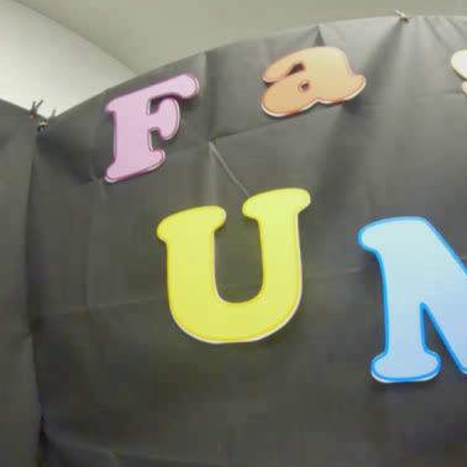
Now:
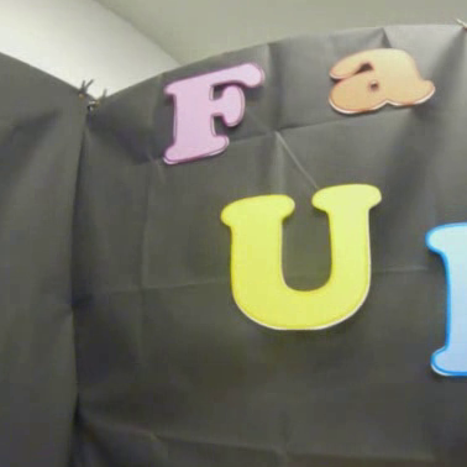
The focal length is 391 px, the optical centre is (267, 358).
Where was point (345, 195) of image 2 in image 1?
[274, 201]
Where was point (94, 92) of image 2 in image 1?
[44, 112]
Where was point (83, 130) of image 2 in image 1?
[33, 152]
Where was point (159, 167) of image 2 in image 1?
[101, 186]
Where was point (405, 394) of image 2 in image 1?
[349, 403]
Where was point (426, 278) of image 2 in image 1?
[363, 279]
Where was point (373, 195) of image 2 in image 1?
[302, 198]
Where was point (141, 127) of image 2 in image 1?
[85, 146]
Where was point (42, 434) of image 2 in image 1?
[8, 455]
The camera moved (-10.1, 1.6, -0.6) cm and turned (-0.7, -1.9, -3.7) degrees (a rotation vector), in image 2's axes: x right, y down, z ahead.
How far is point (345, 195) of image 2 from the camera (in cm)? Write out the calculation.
In image 1: (274, 201)
Lens distortion: too large to triangulate
Estimated depth ≈ 78.0 cm
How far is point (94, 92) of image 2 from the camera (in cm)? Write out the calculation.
In image 1: (44, 112)
Lens distortion: too large to triangulate
Estimated depth ≈ 114.9 cm
